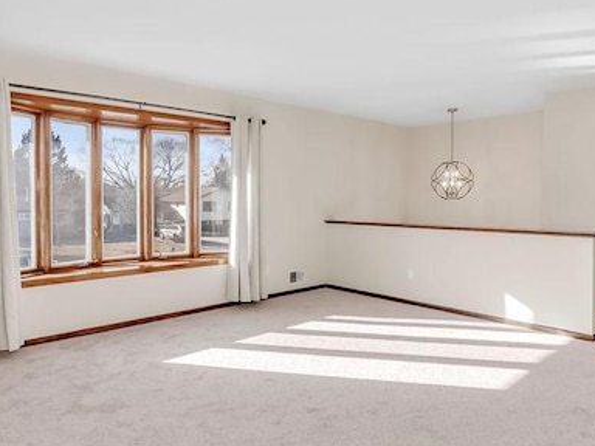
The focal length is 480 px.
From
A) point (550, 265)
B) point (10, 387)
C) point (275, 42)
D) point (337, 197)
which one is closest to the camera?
point (10, 387)

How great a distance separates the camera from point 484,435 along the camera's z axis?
2486 millimetres

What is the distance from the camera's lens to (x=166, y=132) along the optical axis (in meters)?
5.02

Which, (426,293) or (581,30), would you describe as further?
(426,293)

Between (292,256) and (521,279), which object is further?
(292,256)

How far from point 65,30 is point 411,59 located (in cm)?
269

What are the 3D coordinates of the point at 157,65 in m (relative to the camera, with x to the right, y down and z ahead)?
(-1.23, -1.37, 4.13)

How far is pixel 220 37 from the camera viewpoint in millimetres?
3472

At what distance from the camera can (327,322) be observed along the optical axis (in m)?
4.65

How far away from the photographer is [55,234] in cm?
429

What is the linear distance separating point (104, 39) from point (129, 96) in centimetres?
96

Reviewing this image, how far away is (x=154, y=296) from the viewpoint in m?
4.66

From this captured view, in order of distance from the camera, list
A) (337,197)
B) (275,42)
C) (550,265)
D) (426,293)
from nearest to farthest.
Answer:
(275,42), (550,265), (426,293), (337,197)

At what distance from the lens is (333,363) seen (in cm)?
354

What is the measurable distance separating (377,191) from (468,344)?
3454 mm

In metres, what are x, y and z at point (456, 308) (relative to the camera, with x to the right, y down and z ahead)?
(1.65, 0.90, 5.17)

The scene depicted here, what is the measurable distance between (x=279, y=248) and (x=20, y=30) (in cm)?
351

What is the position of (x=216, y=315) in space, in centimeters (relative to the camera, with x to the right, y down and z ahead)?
(-84, 93, 485)

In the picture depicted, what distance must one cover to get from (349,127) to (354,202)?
40.2 inches

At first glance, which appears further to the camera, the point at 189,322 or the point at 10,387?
the point at 189,322

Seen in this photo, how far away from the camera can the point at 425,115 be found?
6710 mm

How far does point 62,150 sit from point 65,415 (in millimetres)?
2604

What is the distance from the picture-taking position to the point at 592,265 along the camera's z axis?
421cm
